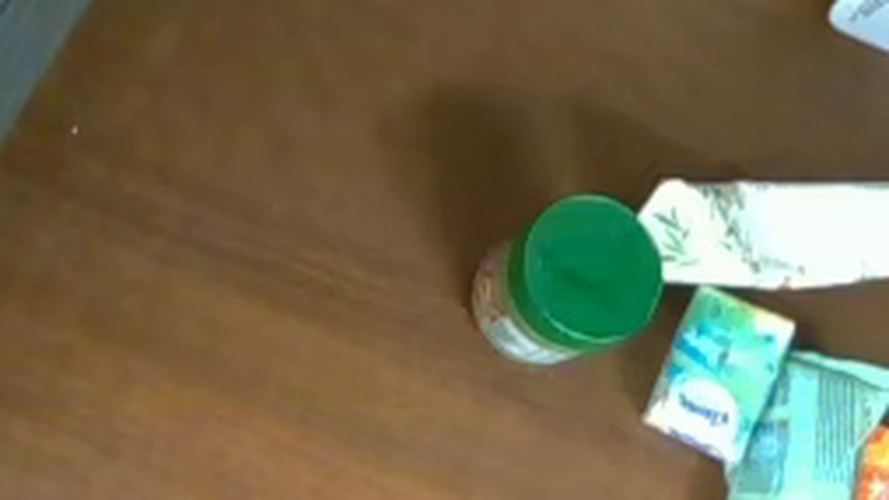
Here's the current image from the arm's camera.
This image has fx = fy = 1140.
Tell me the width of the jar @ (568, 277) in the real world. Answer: 61 mm.
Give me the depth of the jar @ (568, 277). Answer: 502 mm.
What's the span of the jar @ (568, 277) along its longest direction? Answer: 92 mm.
